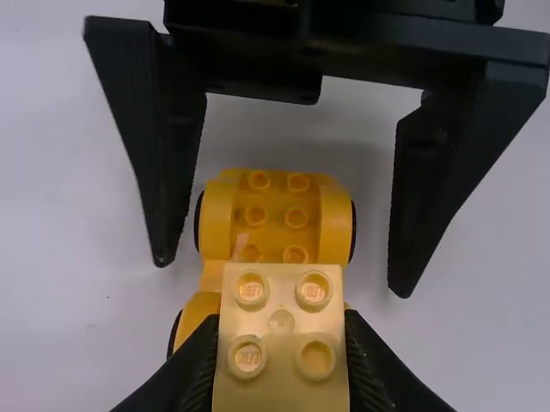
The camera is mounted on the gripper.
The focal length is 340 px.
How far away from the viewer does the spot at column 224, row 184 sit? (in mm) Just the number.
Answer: 128
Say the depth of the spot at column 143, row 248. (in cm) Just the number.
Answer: 14.6
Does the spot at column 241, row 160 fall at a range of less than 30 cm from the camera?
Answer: Yes
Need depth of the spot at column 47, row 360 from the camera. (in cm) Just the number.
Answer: 12.4
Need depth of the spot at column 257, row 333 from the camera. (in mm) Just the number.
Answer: 82
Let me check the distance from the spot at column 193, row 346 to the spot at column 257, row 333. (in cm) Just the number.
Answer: 1.7
